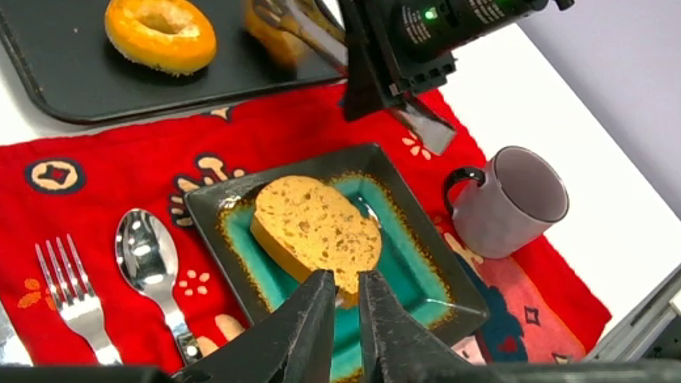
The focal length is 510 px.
Which side should I shove the purple mug from, right or left, so it slides out of the frame across the more distant side edge?
Answer:
Right
After a left-right mirror of this image, would the purple mug sit in the left or right half?
Answer:
Left
